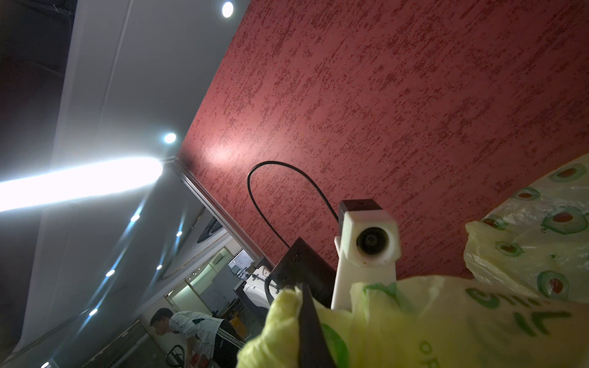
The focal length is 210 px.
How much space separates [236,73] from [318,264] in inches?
25.52

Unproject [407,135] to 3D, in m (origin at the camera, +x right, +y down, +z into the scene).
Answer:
(0.308, -0.111, 0.546)

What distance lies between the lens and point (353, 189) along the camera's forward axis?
24.58 inches

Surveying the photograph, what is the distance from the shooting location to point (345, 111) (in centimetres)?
58.7

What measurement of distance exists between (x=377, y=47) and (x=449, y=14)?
0.155 metres

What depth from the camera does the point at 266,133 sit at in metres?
0.689

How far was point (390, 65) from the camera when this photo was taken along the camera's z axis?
0.528m

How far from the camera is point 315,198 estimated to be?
67.3 centimetres

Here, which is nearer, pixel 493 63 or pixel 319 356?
pixel 319 356

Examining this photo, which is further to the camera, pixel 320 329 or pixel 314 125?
pixel 314 125

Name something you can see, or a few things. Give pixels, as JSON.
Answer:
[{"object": "ceiling light strip", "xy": [80, 183]}]

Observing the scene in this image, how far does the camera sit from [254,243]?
2.614 feet

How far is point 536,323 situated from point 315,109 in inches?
23.20

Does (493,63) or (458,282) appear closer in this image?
(458,282)

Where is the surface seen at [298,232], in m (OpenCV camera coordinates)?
(0.027, 0.172, 0.724)

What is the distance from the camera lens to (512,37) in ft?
1.448

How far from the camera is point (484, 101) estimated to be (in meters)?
0.478

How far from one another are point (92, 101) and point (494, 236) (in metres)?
2.200
